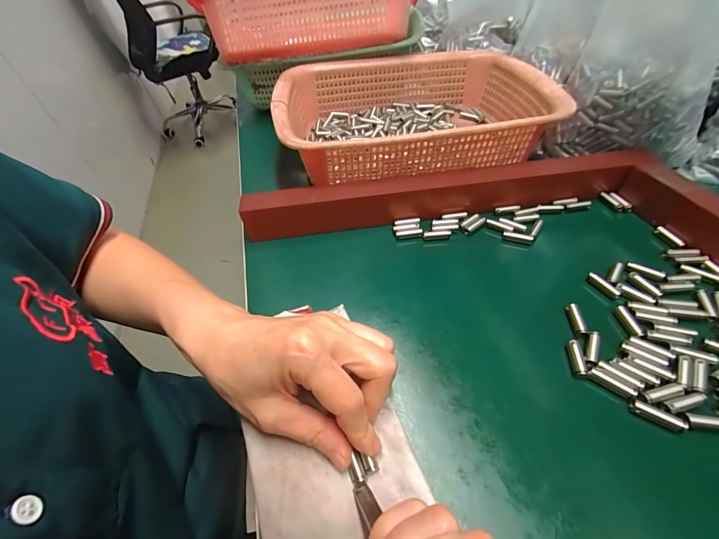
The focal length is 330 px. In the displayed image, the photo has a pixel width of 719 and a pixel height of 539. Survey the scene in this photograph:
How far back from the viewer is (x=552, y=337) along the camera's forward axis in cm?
50.5

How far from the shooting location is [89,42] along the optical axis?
69.25 inches

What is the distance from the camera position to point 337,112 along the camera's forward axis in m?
0.450

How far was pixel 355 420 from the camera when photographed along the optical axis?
16.4cm

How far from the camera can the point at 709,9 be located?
0.995ft

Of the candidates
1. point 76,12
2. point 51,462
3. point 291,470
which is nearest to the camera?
point 51,462

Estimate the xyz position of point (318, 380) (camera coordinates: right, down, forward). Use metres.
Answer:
(-0.020, 0.054, 0.159)

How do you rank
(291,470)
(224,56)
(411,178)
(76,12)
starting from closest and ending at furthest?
(291,470) → (411,178) → (224,56) → (76,12)

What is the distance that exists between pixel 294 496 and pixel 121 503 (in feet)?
0.309

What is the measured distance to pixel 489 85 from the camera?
0.434 meters

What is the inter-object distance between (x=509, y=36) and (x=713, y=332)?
0.418 metres

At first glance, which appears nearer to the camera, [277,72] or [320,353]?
[320,353]

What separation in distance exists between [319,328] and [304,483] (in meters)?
0.082

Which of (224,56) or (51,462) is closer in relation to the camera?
(51,462)

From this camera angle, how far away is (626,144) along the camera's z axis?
324 millimetres

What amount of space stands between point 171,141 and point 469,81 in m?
2.529

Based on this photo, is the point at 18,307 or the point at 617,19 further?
the point at 617,19

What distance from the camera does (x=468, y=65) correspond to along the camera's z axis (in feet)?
1.436

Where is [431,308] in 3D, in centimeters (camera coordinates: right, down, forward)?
(12.6, 6.9, 57.0)

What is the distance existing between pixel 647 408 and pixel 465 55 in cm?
43.9

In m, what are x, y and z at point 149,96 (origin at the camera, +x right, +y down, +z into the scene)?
(-1.375, -1.130, 2.130)

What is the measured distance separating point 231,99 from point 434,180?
2.631 meters

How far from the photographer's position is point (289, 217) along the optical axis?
0.985 feet
